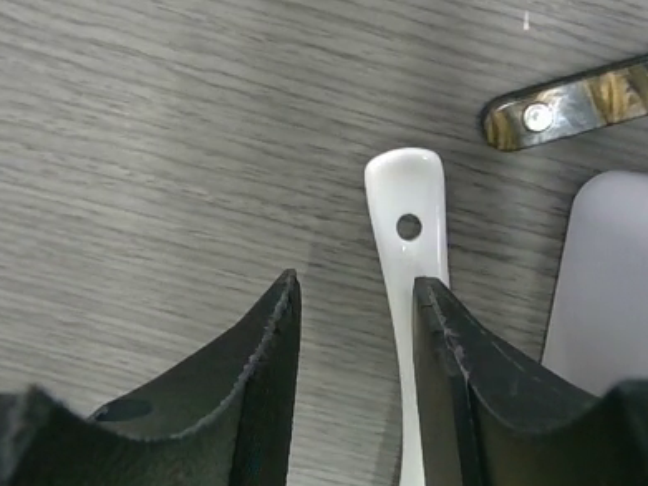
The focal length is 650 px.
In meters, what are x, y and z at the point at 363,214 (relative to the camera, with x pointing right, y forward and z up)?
(0.010, 0.154, 0.007)

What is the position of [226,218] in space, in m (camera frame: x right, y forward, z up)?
(-0.023, 0.157, 0.006)

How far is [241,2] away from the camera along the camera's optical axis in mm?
144

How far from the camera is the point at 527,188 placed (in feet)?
0.488

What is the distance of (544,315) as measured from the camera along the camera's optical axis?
156 mm

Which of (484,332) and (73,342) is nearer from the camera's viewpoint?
(484,332)

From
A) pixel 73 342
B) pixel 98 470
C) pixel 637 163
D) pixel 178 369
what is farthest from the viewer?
pixel 73 342

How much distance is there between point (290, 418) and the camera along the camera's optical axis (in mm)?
126

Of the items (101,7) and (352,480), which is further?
(352,480)

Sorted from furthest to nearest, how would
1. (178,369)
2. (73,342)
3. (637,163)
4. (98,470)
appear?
(73,342) → (637,163) → (178,369) → (98,470)

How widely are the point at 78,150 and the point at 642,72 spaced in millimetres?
128

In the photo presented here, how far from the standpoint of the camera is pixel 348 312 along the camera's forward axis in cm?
16.0

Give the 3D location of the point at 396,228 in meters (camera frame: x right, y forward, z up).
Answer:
(0.017, 0.151, 0.004)

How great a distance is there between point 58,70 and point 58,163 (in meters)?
0.021

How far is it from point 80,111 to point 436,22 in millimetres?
84

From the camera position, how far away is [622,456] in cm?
3.7

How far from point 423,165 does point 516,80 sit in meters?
0.028

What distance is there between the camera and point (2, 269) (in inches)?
6.48

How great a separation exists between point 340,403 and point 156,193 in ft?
0.226

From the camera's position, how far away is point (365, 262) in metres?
0.157

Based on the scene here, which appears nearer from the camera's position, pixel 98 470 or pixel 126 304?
pixel 98 470

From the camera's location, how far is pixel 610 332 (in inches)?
4.61

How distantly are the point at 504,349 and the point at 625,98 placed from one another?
0.069 meters
